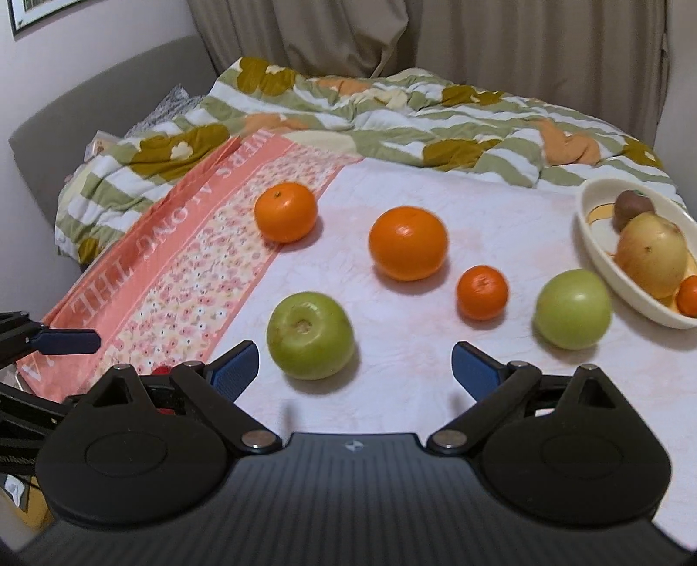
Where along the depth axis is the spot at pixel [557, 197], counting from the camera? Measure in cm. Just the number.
29.7
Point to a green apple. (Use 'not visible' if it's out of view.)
[309, 335]
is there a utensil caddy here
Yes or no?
No.
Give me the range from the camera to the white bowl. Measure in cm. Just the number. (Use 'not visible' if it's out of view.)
19.4
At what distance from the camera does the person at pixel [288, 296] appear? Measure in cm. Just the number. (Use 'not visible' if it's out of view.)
not visible
